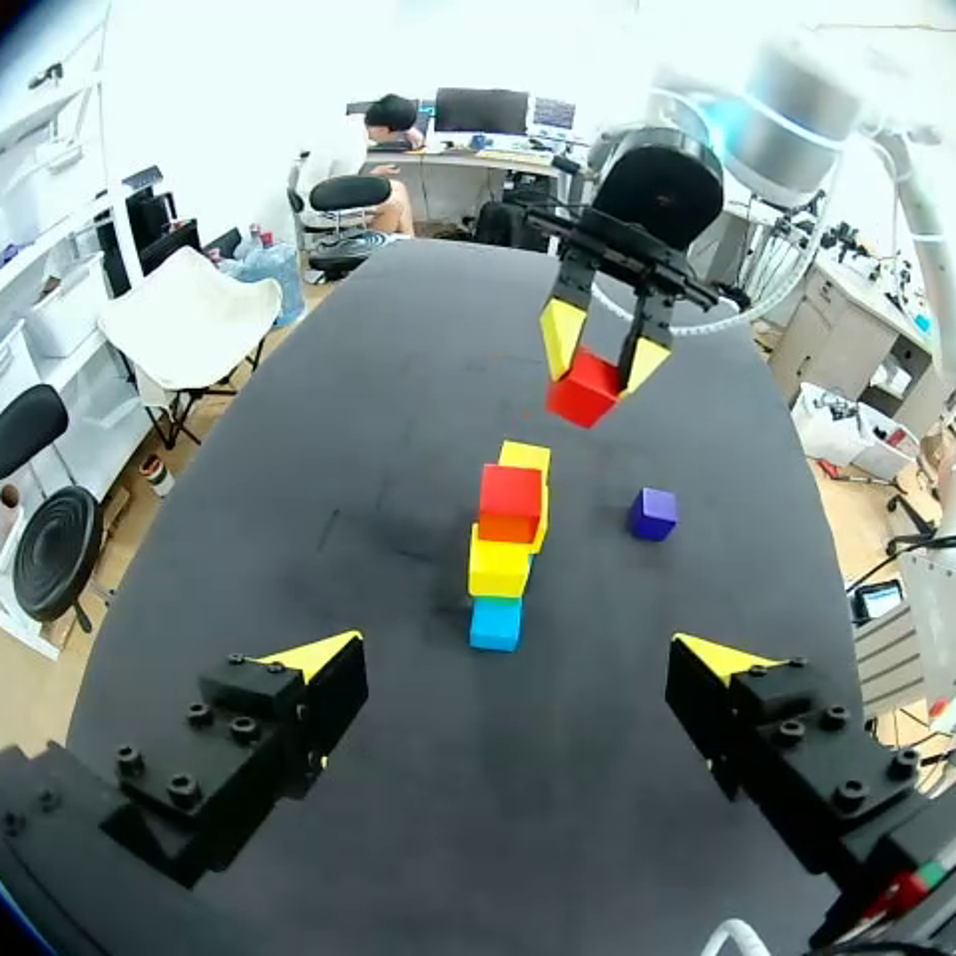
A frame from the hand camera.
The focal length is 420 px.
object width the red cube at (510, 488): 2.9 cm.
